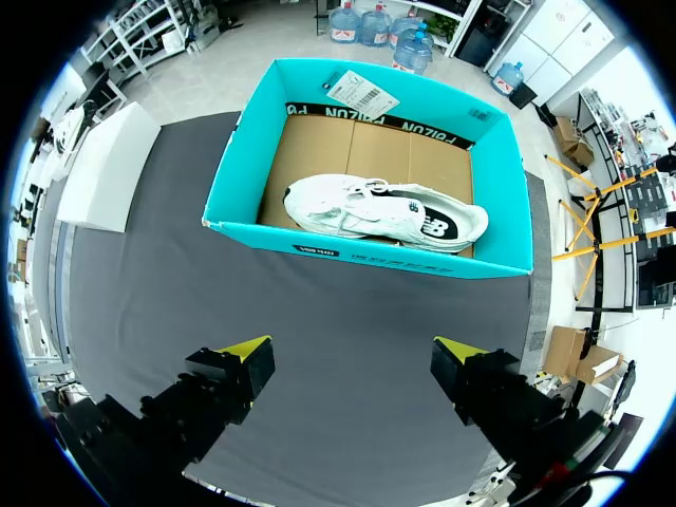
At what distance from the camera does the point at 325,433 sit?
320 millimetres

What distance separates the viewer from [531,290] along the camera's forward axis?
1.278ft

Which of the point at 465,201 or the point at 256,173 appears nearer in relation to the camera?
the point at 256,173

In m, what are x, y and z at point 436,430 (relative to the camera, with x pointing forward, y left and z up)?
(0.338, -0.172, -0.355)

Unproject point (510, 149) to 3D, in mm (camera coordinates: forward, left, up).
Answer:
(261, -255, 180)

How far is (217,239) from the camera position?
1.121 feet

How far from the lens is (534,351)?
0.377 metres

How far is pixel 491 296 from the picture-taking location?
377 millimetres

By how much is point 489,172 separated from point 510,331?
329 mm

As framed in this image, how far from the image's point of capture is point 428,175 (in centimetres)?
38.4

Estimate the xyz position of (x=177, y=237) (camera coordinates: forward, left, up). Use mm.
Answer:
(333, 345, 45)

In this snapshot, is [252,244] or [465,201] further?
[465,201]

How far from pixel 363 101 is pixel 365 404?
53.8 cm

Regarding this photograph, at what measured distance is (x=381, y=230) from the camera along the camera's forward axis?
0.273 m

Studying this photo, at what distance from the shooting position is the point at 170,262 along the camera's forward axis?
327 mm

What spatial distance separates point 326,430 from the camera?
1.055ft

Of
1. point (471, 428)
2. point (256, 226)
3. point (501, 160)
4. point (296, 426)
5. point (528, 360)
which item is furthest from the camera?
point (528, 360)

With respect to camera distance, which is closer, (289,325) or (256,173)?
(256,173)

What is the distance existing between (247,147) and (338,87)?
0.614 ft

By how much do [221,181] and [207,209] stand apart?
39 millimetres

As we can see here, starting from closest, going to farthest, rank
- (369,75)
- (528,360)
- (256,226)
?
1. (256,226)
2. (369,75)
3. (528,360)

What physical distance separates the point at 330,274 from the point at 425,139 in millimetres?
328

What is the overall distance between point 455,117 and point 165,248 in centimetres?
61.4
